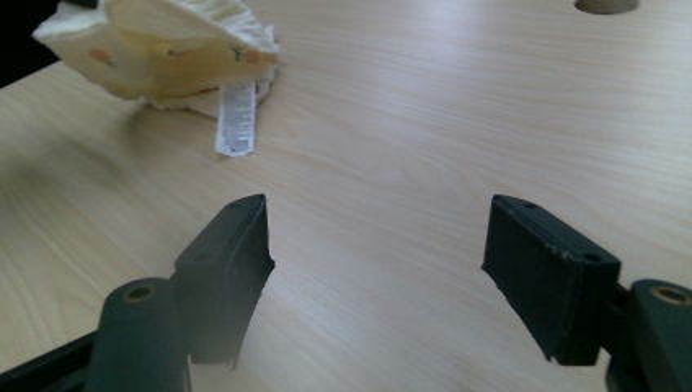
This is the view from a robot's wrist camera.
* **the cloth depth:** 262mm
* **the label range from camera:** 274mm
* **the label width:** 28mm
